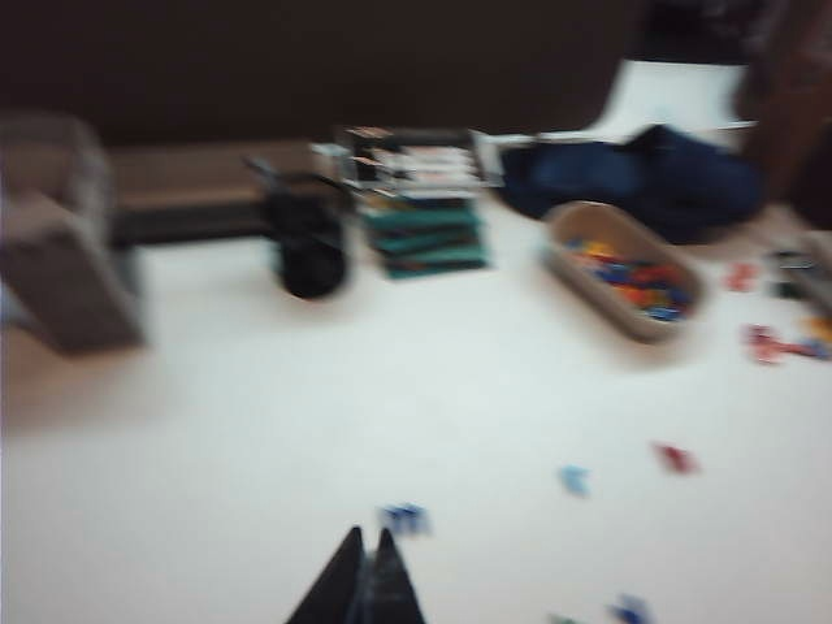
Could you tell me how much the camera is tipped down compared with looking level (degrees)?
51
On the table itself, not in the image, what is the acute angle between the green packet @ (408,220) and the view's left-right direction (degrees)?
9
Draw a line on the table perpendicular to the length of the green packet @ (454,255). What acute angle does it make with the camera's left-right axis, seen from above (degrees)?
77
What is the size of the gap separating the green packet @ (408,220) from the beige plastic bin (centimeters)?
7.8
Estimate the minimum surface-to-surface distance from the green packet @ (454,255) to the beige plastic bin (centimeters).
6.9
